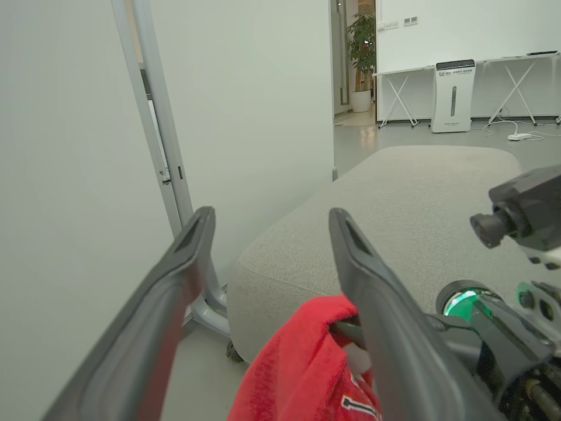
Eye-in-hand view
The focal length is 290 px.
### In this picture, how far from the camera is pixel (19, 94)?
17 in.

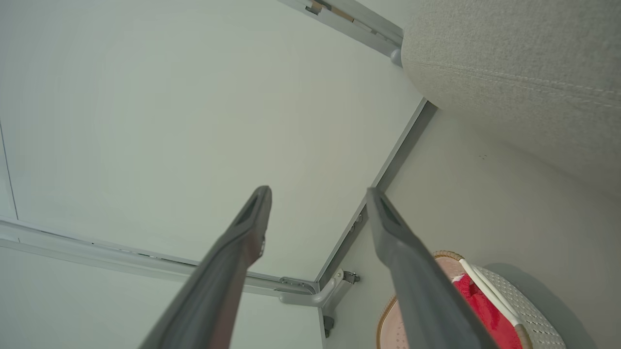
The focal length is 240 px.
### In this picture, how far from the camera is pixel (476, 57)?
10 in.

